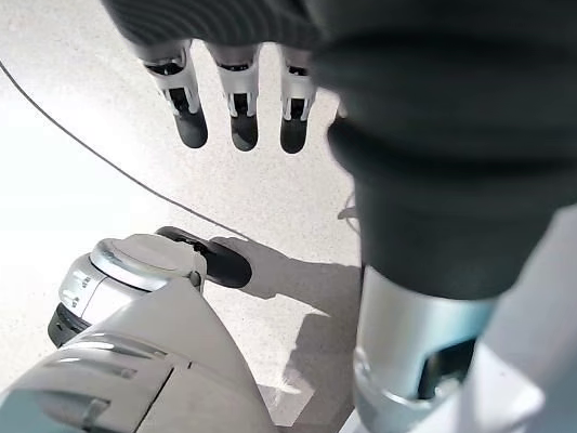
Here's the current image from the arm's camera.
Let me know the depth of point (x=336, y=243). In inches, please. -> 26.8 inches
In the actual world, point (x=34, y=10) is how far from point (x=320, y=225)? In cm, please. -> 61.7 centimetres
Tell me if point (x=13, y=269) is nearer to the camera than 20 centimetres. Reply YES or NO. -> NO
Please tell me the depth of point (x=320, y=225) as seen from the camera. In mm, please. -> 674 millimetres
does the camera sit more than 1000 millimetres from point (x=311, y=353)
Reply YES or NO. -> NO
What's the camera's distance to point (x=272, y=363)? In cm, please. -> 65.2 centimetres
